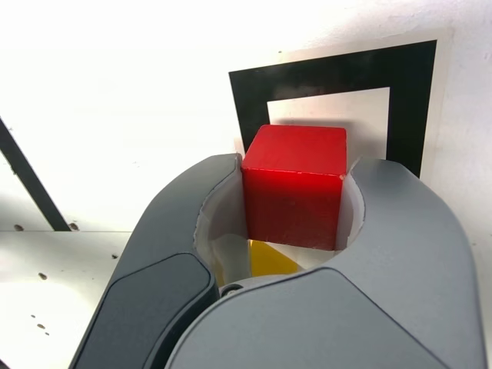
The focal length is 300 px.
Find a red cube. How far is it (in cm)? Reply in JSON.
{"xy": [294, 164], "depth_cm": 11.8}
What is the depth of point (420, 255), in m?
0.067
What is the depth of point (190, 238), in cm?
8.2
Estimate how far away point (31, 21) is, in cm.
16.7
